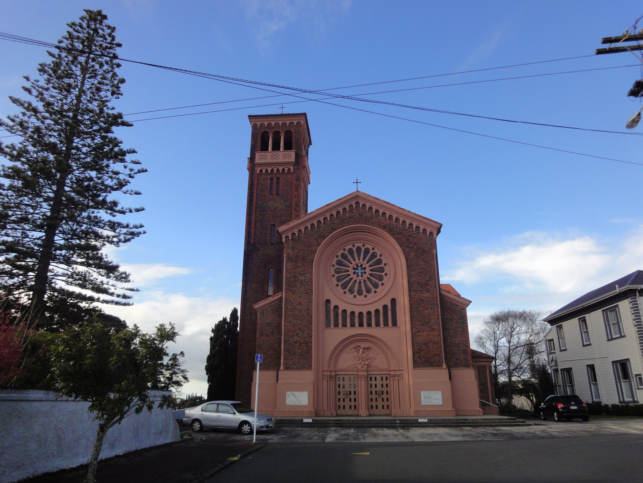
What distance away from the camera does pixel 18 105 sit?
22.4m

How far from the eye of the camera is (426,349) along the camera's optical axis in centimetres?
2411

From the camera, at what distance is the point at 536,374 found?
41.0m

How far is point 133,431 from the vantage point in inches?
525

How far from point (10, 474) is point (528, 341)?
44897 mm

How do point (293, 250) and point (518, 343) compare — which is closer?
point (293, 250)

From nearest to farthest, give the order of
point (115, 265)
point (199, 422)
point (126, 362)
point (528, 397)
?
point (126, 362)
point (199, 422)
point (115, 265)
point (528, 397)

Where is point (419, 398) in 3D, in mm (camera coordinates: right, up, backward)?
(5249, -8419, -23312)

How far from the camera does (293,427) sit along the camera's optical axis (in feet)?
69.3

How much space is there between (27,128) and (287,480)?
868 inches

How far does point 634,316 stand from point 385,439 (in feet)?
59.3

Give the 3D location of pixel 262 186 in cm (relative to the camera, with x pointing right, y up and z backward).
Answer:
(-446, 420, -3306)

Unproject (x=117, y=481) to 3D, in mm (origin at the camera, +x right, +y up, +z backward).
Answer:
(-4409, -5192, -9398)

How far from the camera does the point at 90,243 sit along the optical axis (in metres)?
23.0

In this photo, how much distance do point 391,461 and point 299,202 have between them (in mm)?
22843

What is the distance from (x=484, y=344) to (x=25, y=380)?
144 feet

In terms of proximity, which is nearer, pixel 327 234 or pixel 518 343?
pixel 327 234

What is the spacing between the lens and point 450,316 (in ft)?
83.3

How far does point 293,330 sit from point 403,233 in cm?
879

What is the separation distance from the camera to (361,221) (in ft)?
88.4

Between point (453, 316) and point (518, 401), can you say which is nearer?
point (453, 316)

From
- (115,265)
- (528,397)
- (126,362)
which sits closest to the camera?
(126,362)

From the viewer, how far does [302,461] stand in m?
11.8
